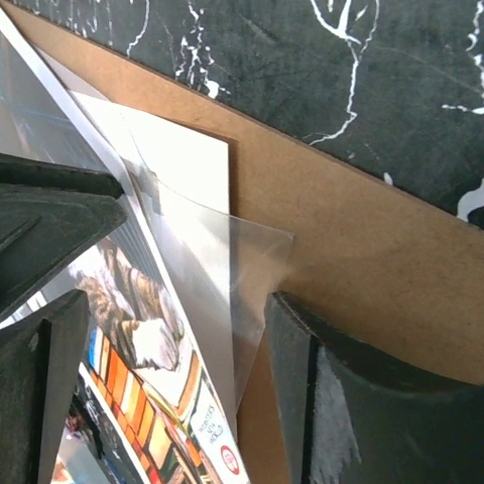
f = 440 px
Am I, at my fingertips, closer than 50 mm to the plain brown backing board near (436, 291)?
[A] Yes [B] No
B
